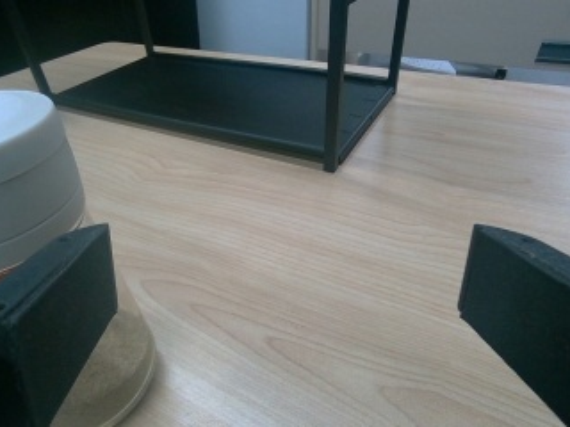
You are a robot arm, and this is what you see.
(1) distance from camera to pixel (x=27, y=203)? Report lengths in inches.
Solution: Approx. 4.2 in.
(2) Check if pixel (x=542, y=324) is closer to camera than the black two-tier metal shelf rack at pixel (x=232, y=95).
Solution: Yes.
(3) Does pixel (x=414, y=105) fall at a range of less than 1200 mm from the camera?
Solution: Yes.
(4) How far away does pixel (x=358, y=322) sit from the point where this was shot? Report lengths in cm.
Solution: Approx. 23.5 cm.
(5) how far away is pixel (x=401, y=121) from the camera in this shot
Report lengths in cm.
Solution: Approx. 47.1 cm.
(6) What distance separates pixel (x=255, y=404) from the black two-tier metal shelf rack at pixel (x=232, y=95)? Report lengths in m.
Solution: Approx. 0.404 m.
